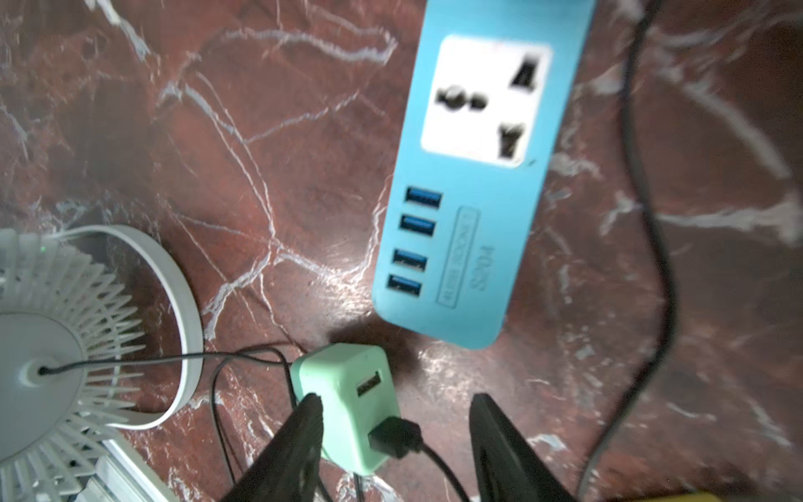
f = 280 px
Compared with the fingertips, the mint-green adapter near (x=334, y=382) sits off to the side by 0.02 m left.
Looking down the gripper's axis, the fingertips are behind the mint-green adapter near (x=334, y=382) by 0.01 m.
